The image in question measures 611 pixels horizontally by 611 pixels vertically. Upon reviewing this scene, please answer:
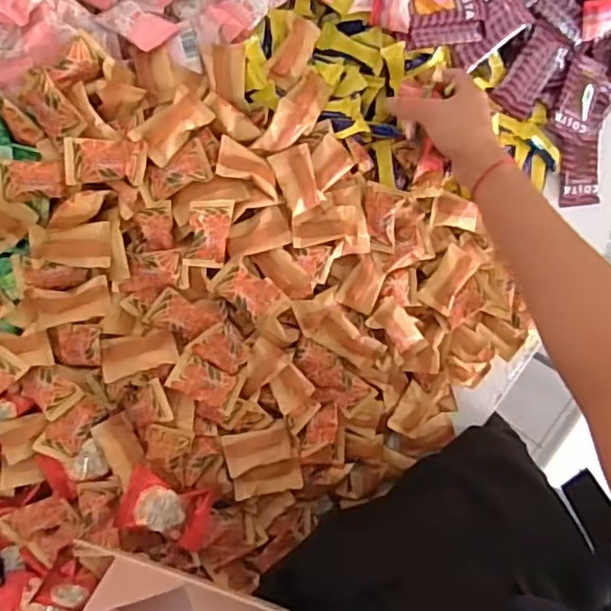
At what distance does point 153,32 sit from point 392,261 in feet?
0.985

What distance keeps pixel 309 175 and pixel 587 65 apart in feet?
1.104

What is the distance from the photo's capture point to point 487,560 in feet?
1.468

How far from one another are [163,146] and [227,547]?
38.1 cm

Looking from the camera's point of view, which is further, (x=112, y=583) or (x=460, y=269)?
(x=460, y=269)

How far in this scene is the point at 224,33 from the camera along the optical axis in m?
0.536

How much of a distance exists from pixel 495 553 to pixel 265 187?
13.38 inches

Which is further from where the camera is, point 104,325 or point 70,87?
point 104,325

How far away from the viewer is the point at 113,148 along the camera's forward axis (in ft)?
1.679

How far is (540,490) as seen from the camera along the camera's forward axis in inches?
20.52

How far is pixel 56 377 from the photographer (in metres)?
0.564

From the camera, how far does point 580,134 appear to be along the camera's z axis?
61.8 cm

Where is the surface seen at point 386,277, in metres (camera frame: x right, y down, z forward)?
(0.082, -0.030, 0.611)

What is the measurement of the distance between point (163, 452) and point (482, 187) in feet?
1.217

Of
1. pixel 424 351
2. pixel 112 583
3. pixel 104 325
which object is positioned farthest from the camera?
pixel 424 351

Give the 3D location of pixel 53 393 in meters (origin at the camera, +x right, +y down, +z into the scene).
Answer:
(-0.217, 0.073, 0.566)

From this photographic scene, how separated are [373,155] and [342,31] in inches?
4.89

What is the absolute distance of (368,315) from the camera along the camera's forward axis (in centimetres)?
60.8

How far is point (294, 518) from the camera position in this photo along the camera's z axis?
0.658m

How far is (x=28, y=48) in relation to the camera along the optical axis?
507mm

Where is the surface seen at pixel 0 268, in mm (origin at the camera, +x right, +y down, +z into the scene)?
(-261, -34, 553)

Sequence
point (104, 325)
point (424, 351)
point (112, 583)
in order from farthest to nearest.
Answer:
point (424, 351), point (104, 325), point (112, 583)

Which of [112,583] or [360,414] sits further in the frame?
[360,414]
